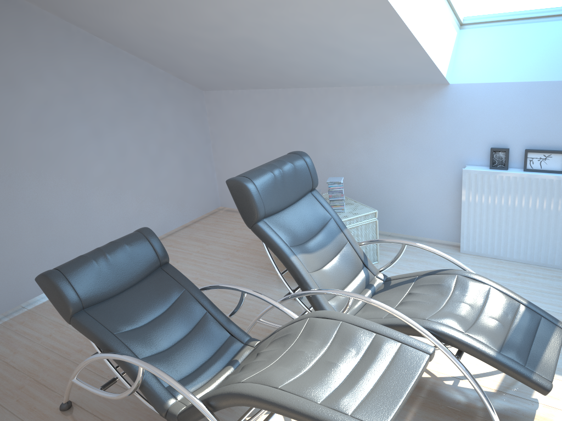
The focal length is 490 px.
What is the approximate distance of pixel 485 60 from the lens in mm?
4007

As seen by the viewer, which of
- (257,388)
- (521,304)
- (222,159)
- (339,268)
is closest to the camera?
(257,388)

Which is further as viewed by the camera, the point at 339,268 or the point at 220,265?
the point at 220,265

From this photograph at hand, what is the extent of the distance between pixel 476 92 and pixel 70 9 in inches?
135

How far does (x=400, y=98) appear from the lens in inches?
174

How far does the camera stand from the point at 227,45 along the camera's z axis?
4.19 metres

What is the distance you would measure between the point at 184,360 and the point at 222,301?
1.39 metres

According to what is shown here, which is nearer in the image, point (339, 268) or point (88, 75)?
point (339, 268)

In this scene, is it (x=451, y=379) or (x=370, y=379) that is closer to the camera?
(x=370, y=379)

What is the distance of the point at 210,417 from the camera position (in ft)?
6.79

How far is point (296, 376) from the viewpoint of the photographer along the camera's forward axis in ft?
6.69

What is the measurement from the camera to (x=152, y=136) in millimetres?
5239

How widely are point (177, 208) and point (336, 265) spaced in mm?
2926

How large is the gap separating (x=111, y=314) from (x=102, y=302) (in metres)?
0.11

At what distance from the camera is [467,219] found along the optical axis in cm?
432

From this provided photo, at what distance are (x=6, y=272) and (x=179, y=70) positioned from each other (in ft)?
8.43

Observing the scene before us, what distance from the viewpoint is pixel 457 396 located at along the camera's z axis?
2.78m

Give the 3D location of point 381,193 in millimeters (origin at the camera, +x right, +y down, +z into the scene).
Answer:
(1002, -167, 4868)

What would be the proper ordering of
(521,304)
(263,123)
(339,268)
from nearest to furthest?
(521,304) → (339,268) → (263,123)

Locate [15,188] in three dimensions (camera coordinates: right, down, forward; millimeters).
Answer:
(-2251, -184, 4121)

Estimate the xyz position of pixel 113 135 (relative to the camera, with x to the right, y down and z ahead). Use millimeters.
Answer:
(-1668, -745, 4843)

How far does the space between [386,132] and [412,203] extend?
0.73 meters

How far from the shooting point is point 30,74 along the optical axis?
162 inches
